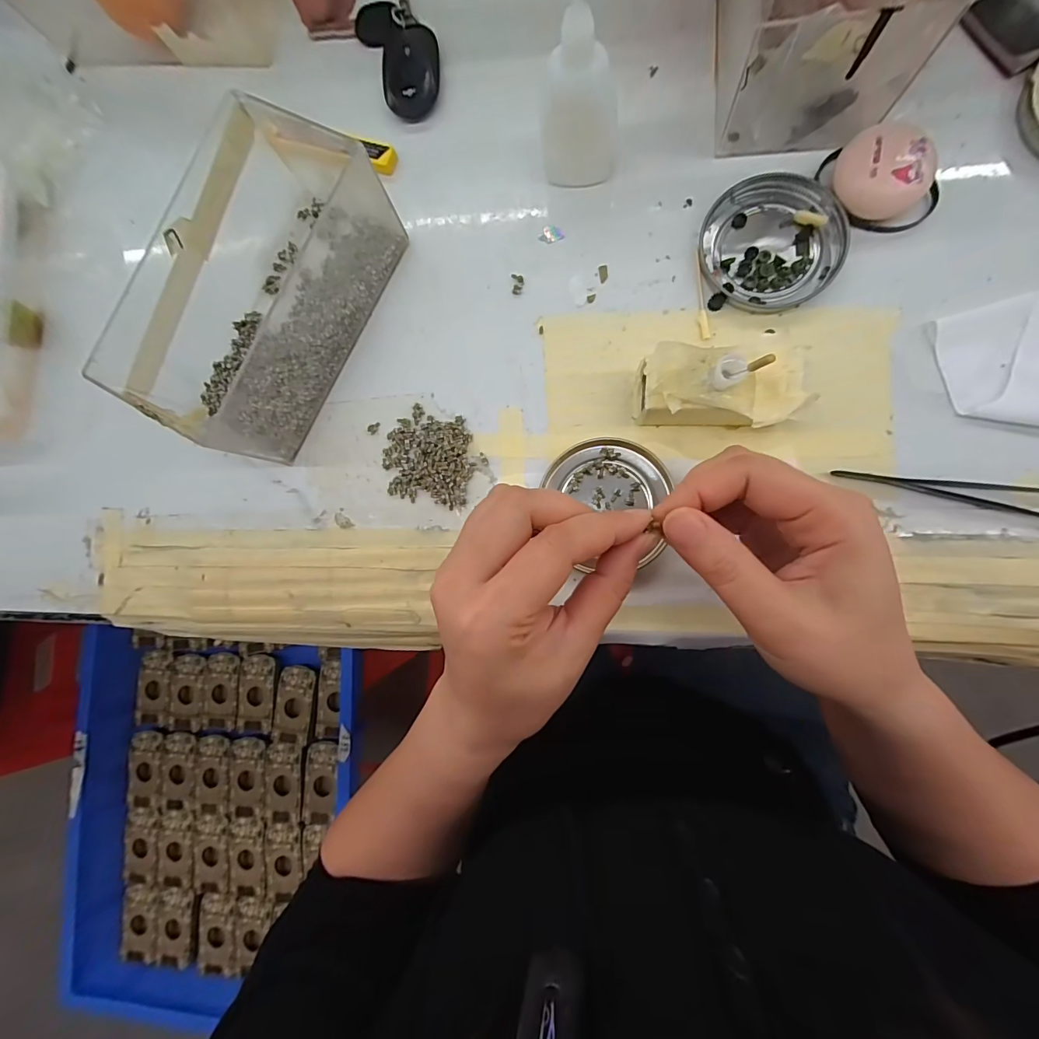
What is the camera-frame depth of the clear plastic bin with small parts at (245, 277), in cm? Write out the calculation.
Opposite edges: (337, 132), (177, 433)
True span across the line of sight ~ 20.9 cm
Span in pixels = sqrt((337 - 177)**2 + (433 - 132)**2) = 341 px
Focal length ~ 440 px
Depth = focal length * true span / span in pixels = 440 * 20.9 / 341 = 27.0 cm
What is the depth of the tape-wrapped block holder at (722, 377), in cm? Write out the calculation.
Opposite edges: (637, 393), (808, 395)
True span across the line of sight ~ 9.4 cm
Span in pixels = sqrt((808 - 637)**2 + (395 - 393)**2) = 171 px
Depth = focal length * true span / span in pixels = 440 * 9.4 / 171 = 24.2 cm
